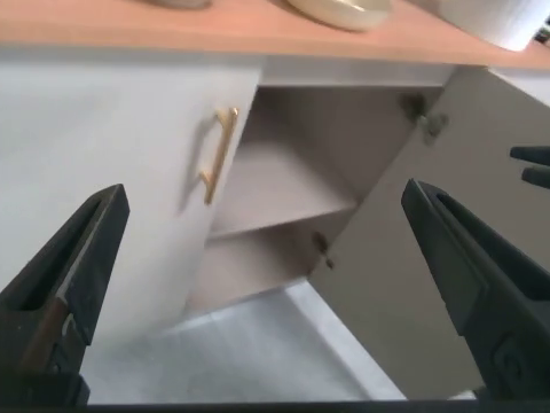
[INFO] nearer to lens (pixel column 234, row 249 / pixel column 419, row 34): pixel column 419, row 34
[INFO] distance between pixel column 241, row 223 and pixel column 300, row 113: 39.5 cm
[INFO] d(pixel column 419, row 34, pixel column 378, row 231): 39.7 cm
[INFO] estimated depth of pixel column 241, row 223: 67.7 cm
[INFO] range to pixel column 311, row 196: 79.4 cm
